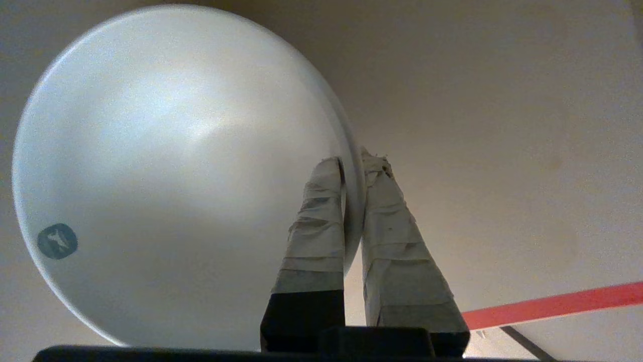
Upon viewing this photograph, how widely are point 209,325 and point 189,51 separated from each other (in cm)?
11.9

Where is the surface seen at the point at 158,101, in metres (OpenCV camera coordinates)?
(-0.074, -0.036, 0.146)

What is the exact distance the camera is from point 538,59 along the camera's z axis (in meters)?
0.182

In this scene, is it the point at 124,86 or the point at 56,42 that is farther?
the point at 56,42

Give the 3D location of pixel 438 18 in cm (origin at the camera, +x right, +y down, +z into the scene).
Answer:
(6.6, -9.3, 18.6)

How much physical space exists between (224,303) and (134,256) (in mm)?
47

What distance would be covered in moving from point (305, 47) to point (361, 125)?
57 mm

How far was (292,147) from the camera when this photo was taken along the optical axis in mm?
157

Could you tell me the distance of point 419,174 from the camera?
0.635ft

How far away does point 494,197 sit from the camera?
0.625ft

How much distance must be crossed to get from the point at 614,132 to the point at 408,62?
12.2cm

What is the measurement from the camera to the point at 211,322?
0.148 meters

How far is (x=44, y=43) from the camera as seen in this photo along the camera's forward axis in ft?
0.651

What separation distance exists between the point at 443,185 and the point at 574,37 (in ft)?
0.355

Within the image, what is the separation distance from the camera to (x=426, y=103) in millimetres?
190

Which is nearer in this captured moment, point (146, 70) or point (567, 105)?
point (146, 70)

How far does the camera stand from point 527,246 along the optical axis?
18.9cm

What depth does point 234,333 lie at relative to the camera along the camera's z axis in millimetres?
145

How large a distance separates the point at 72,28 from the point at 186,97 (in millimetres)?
116

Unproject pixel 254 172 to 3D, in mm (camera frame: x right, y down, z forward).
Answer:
(-35, -4, 166)
